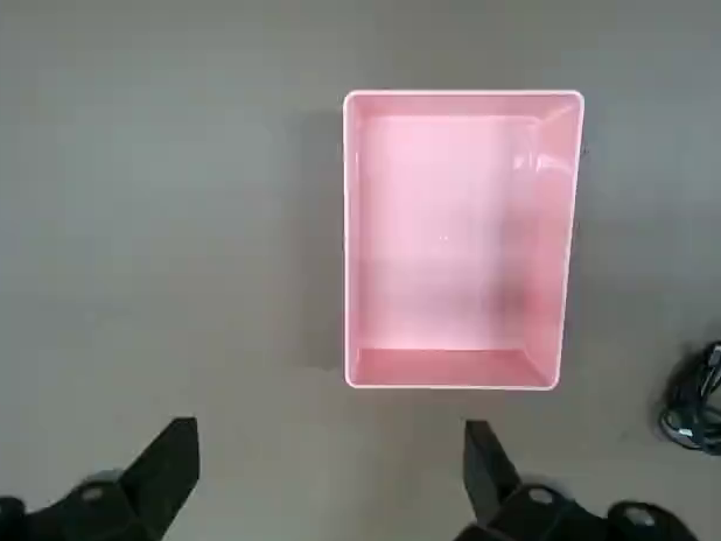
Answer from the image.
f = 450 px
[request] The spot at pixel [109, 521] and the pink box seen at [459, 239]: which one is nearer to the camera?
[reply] the spot at pixel [109, 521]
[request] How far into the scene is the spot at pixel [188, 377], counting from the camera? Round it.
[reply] 63 centimetres
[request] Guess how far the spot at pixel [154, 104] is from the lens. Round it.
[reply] 56 centimetres
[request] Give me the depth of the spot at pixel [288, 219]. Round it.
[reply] 58 centimetres
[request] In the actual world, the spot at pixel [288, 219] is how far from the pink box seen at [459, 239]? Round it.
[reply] 22 centimetres
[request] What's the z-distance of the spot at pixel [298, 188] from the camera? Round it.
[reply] 57 centimetres
